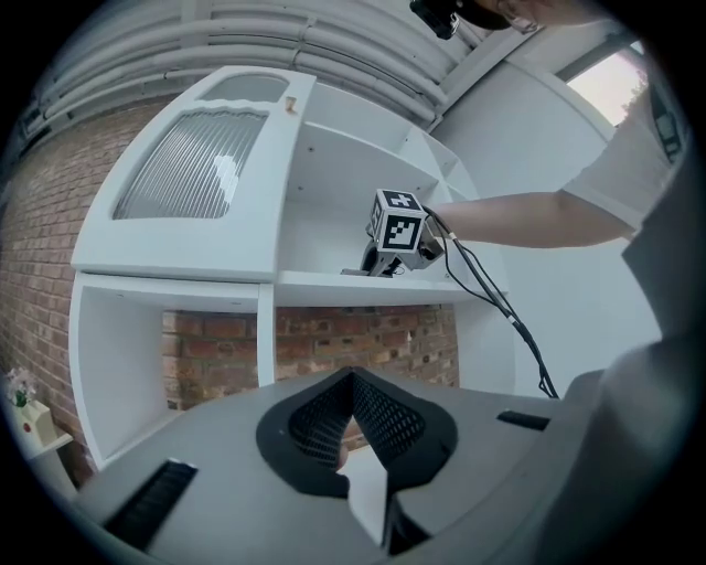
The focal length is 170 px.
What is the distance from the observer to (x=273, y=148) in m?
0.184

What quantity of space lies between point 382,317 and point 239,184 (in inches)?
21.62

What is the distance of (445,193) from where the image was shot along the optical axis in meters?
0.404

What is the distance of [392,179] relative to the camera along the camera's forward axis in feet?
1.336

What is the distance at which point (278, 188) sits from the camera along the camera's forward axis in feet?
0.568

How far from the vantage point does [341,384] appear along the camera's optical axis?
0.296 ft

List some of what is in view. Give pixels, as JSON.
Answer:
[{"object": "shelf board", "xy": [331, 289]}]

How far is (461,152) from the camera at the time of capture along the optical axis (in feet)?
2.856

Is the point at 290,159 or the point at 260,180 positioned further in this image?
the point at 290,159

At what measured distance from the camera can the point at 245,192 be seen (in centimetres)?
15.7

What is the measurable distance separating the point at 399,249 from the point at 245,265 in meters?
0.205

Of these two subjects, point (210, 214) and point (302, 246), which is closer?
point (210, 214)

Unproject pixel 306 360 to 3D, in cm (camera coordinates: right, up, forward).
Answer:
(-13.5, -22.3, 44.4)

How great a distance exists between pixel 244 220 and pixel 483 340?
78.1cm

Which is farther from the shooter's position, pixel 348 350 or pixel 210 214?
pixel 348 350

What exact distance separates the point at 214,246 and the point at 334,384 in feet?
0.531

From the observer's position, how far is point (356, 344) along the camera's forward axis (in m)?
0.523

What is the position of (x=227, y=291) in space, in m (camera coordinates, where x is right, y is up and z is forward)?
(-0.125, -0.009, 0.144)
